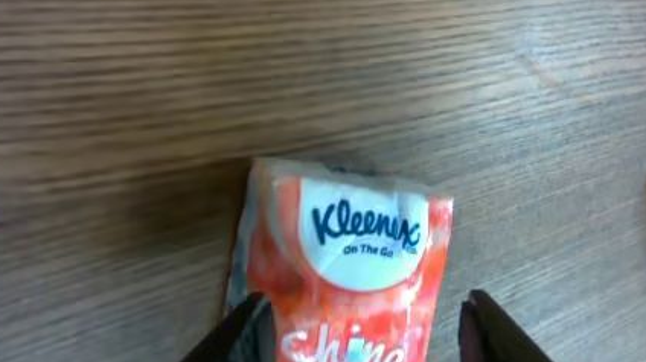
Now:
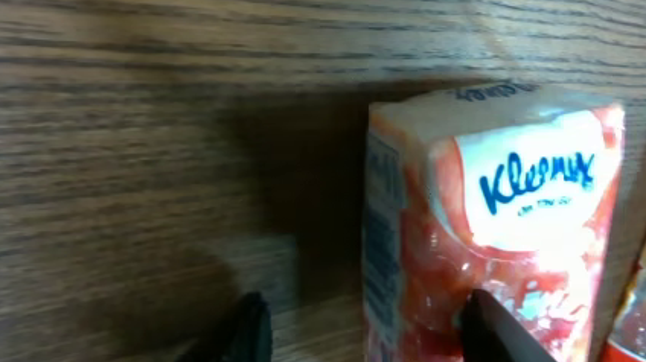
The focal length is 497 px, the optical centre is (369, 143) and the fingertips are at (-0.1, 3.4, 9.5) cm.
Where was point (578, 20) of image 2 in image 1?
[597, 48]
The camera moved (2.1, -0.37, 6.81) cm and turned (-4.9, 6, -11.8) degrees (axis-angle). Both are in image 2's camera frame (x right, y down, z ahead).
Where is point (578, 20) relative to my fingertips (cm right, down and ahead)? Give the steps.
In image 1: (597, 48)
Lens distortion: small
With the camera's turn undone = (597, 48) rotated by (4.9, -6, 11.8) degrees = (558, 51)
Disparity in y = 51 - 20 = 31 px
Pixels from centre = 51 - 143 = -92 px
Depth = (focal length × move down - pixels from centre × move ahead) / disparity = (497 × (-0.37) - (-92) × 6.81) / 31 = (-183.89 - (-626.52)) / 31 = 442.63 / 31 = 14.3 cm
Right of the camera = (x - centre x) × depth / focal length = (578 - 369) × 14.3 / 497 = 6.0 cm
Down from the camera = (y - centre y) × depth / focal length = (20 - 143) × 14.3 / 497 = -3.5 cm
From the fingertips = (right, down, depth) - fingertips = (6.0, -3.5, 14.3) - (-0.1, 3.4, 9.5) = (6.1, -6.9, 4.8) cm
Between the fingers? no
